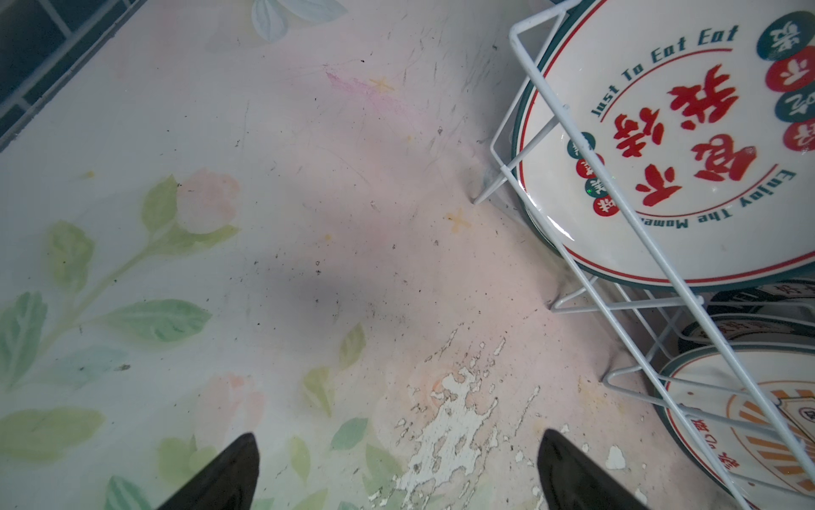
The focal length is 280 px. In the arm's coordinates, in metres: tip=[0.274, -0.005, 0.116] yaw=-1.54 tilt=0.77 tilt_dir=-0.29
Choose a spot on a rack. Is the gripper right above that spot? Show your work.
Rack: at (686, 301)
Where the gripper would land: (346, 401)
Gap right in the image ≈ 0.150 m
Gap up in the image ≈ 0.050 m
Image right, in the arm's axes = (cos(yaw), sin(yaw)) = (cos(-1.54), sin(-1.54)) = (0.031, -1.000)
Image up, in the arm's axes = (-sin(yaw), cos(yaw)) = (1.000, 0.031)
Move = gap right × image right + gap up × image up = 0.150 × (0.031, -1.000) + 0.050 × (1.000, 0.031) = (0.055, -0.148) m
Target = tip + move = (0.274, -0.005) + (0.055, -0.148) = (0.329, -0.153) m
Length of the move = √(0.055² + (-0.148)²) = 0.158 m
Lined up (within 0.02 m)? 0.158 ≥ 0.02, so no
